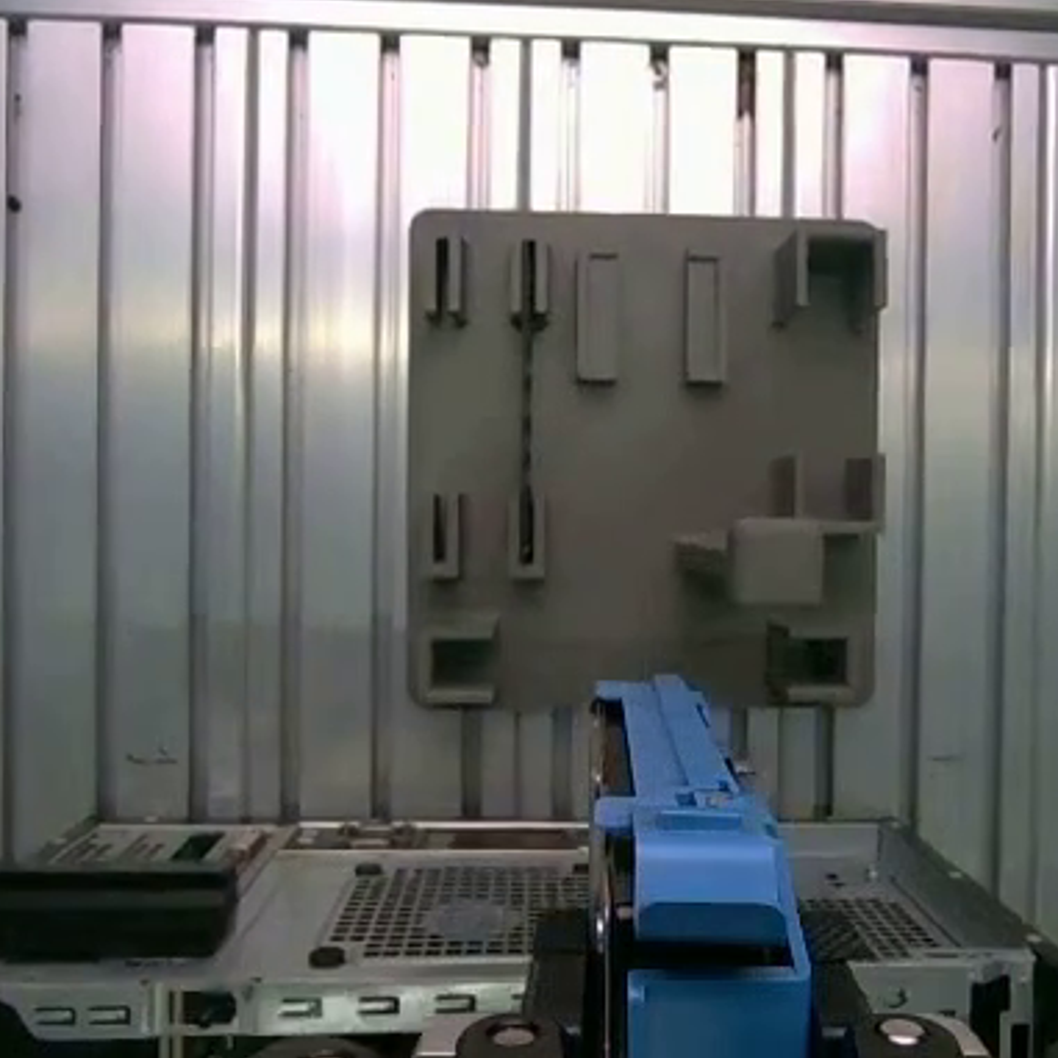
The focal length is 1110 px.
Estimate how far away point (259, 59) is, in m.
0.481
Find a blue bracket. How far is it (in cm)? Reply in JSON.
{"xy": [717, 970], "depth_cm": 13.0}
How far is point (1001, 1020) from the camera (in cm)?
33.5
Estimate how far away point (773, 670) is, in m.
0.483
